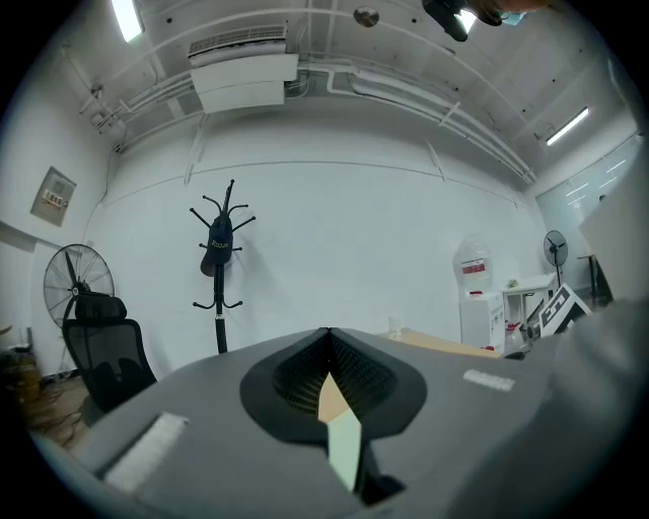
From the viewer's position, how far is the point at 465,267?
1026 mm

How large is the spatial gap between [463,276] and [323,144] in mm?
1703

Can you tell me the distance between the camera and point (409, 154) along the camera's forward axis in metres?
1.37

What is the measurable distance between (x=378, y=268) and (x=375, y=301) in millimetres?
228

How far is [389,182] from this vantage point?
1.21 m

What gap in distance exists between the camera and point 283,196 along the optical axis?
104.3cm

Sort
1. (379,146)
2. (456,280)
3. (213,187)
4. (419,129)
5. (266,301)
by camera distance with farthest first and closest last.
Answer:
(419,129) → (379,146) → (456,280) → (213,187) → (266,301)

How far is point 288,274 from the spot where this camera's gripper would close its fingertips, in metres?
0.86

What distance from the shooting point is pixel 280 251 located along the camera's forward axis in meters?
0.95

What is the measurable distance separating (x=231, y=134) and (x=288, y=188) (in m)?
0.99

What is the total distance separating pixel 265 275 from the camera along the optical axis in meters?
0.91

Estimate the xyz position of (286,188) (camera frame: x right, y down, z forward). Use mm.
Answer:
(-303, -512, 1062)

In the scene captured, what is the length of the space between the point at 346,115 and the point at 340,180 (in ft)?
3.63

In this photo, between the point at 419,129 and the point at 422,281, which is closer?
the point at 422,281

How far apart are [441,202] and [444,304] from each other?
3.218ft

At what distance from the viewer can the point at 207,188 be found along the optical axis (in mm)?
976

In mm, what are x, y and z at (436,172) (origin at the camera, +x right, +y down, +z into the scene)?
(1220, -940, 1370)

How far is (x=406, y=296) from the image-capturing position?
1002mm

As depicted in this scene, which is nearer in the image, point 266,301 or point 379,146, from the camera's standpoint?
point 266,301

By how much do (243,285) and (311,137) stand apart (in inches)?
55.54

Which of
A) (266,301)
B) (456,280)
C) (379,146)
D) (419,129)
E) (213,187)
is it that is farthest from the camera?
(419,129)

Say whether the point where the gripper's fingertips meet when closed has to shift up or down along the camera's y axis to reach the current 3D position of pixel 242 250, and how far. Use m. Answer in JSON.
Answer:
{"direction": "up", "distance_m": 0.092}

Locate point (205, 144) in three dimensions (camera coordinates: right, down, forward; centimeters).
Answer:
(-121.7, -112.5, 107.7)

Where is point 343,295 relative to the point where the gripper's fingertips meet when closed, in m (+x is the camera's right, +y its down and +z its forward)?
(0.093, 0.191, 0.835)

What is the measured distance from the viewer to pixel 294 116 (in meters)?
1.30

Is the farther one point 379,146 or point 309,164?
point 379,146

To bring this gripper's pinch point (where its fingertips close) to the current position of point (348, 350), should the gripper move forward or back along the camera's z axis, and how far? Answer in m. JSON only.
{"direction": "back", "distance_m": 0.036}
